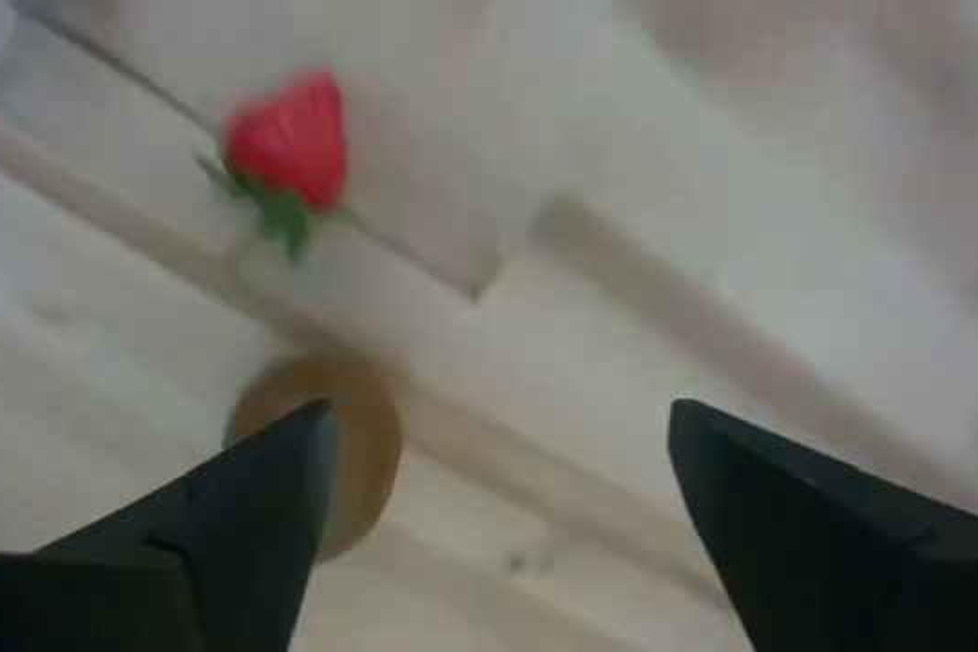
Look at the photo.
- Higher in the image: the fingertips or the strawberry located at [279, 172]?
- The strawberry located at [279, 172]
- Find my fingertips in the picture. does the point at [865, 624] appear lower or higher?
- Lower
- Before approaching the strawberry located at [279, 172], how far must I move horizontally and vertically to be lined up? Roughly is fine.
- Left 2 inches, then up 2 inches
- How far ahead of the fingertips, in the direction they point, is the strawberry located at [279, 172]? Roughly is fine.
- Around 2 inches
